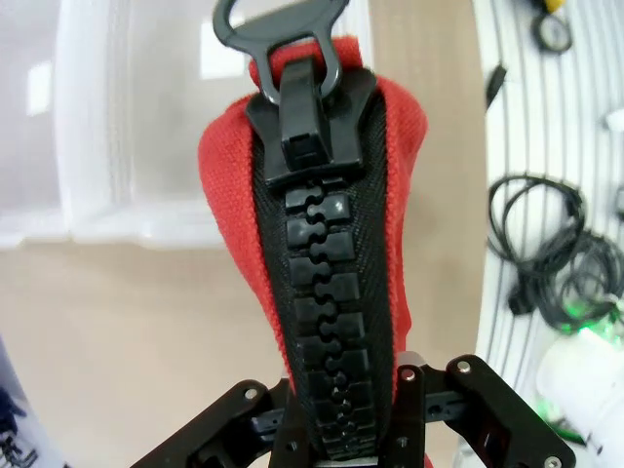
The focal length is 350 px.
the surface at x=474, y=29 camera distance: 23 centimetres
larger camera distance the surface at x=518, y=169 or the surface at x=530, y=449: The surface at x=518, y=169
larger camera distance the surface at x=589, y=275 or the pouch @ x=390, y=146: The surface at x=589, y=275
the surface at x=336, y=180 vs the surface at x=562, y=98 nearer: The surface at x=336, y=180
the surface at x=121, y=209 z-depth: 25 centimetres
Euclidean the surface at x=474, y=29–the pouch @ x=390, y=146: 24 centimetres
